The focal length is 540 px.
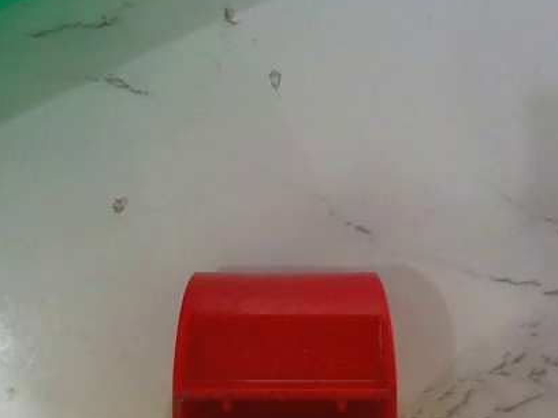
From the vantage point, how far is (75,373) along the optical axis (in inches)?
3.80

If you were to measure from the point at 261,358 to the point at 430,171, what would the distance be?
0.046 meters

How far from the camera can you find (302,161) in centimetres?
9.9

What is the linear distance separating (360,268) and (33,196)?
6.2cm

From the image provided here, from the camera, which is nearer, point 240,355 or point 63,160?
point 240,355

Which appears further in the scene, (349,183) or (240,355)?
(349,183)

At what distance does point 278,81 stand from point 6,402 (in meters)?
0.078

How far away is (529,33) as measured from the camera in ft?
0.331

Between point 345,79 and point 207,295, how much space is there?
47 mm

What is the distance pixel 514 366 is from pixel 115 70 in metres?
0.091

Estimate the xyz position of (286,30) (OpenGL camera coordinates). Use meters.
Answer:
(0.001, 0.033, -0.102)

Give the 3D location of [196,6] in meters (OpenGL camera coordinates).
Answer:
(-0.015, 0.037, -0.102)

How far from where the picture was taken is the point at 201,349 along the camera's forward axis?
0.079 m

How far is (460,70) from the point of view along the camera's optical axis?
100 mm

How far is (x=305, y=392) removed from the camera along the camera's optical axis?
7.5 centimetres

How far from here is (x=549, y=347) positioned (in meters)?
0.096

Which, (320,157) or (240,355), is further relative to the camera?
(320,157)

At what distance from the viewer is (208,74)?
3.99 inches

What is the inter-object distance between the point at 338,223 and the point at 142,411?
50 millimetres

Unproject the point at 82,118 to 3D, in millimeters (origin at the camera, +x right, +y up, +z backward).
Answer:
(-36, 17, -101)

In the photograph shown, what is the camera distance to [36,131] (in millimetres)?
101
